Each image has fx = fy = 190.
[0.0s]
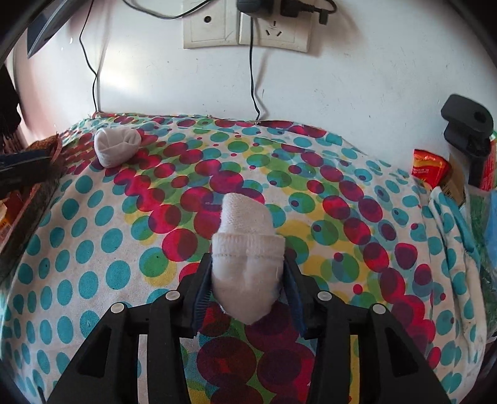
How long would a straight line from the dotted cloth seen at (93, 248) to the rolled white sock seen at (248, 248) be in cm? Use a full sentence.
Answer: The real-world distance between the dotted cloth seen at (93, 248) and the rolled white sock seen at (248, 248) is approximately 14.2 centimeters.
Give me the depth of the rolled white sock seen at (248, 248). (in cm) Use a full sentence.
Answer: Looking through the camera, the rolled white sock seen at (248, 248) is about 9.8 centimeters away.
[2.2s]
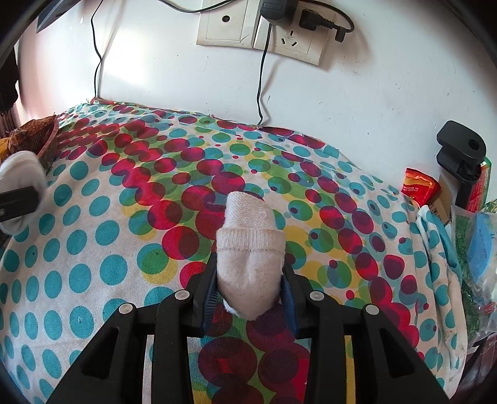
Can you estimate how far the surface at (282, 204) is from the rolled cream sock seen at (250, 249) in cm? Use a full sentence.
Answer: The 3D distance between the rolled cream sock seen at (250, 249) and the surface at (282, 204) comes to 8.6 centimeters.
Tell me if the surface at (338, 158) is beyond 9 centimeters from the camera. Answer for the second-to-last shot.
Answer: yep
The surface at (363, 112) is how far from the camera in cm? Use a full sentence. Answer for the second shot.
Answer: The camera's distance to the surface at (363, 112) comes out to 19.7 centimeters.
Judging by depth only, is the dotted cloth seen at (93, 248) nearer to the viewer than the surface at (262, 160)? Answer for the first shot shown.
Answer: yep
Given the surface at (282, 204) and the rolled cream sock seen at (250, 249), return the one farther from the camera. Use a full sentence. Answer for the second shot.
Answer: Measured from the camera, the farther of the surface at (282, 204) and the rolled cream sock seen at (250, 249) is the surface at (282, 204).
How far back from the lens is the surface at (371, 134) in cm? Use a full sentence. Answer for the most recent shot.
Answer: From the look of it, the surface at (371, 134) is 21.2 centimeters from the camera.
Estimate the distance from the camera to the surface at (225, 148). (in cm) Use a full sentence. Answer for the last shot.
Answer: The estimated depth of the surface at (225, 148) from the camera is 21.7 centimeters.
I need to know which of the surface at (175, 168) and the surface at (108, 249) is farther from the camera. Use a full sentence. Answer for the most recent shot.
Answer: Of the two, the surface at (175, 168) and the surface at (108, 249), the farther is the surface at (175, 168).
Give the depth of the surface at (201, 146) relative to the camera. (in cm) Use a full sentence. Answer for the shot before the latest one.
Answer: Relative to the camera, the surface at (201, 146) sits at a depth of 21.7 centimeters.
